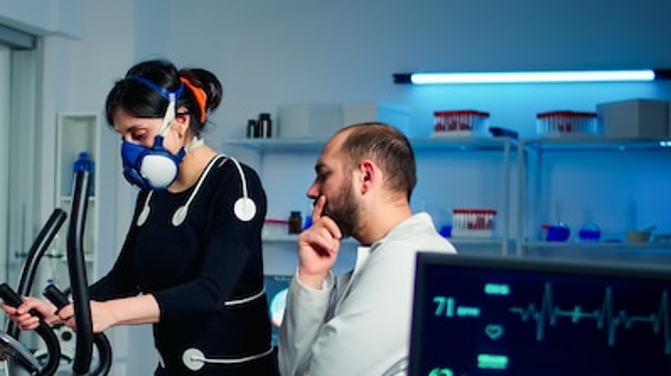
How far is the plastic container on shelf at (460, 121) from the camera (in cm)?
531.6
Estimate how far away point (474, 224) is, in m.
5.33
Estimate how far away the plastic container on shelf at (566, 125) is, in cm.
520.7
